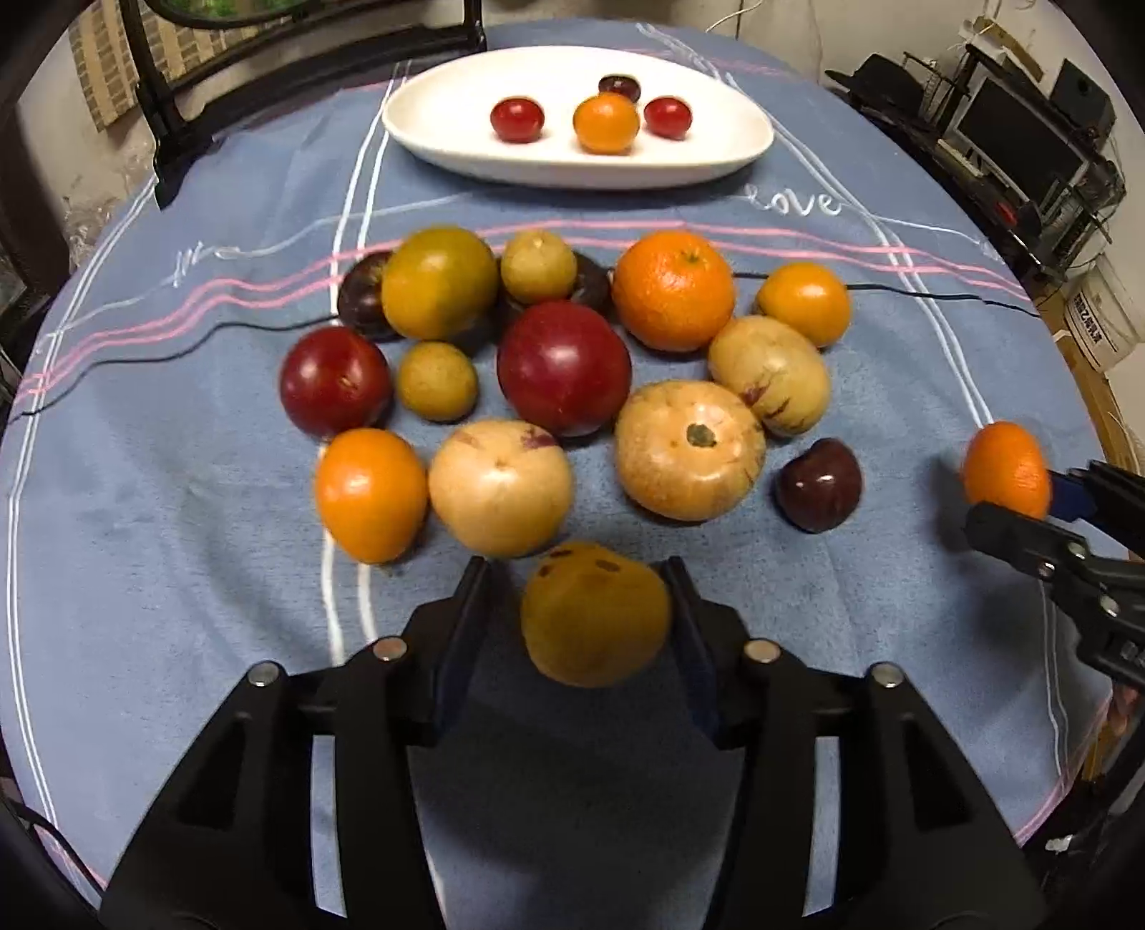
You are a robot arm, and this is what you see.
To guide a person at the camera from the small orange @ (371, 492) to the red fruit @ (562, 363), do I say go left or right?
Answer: right
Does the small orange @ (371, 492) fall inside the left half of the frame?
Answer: yes
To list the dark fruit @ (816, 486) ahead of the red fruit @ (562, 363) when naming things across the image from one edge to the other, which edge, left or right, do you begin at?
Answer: right
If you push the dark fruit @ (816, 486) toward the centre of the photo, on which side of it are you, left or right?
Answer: right
